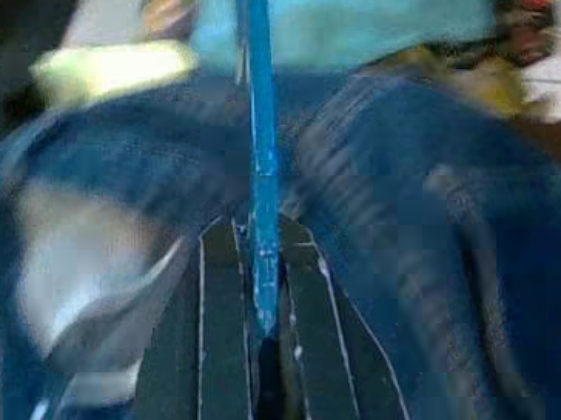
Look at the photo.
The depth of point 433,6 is 53.9 cm.
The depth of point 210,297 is 8.4 cm.
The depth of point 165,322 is 8.2 cm.
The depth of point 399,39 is 53.4 cm.
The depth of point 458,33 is 54.2 cm.
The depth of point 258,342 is 8.1 cm.
